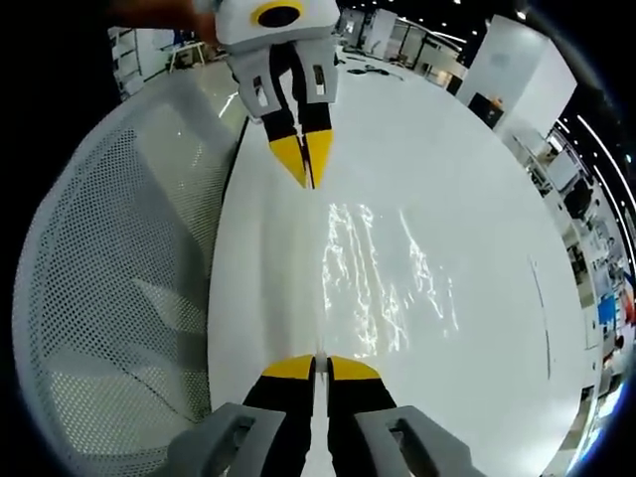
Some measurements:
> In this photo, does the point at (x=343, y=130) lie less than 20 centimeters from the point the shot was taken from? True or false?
False
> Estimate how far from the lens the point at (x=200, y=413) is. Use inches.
4.9 inches
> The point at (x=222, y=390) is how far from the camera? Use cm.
13.9 centimeters
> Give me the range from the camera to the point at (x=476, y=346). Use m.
0.190 meters
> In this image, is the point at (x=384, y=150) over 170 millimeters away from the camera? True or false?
True
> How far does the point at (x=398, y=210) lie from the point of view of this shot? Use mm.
258 millimeters
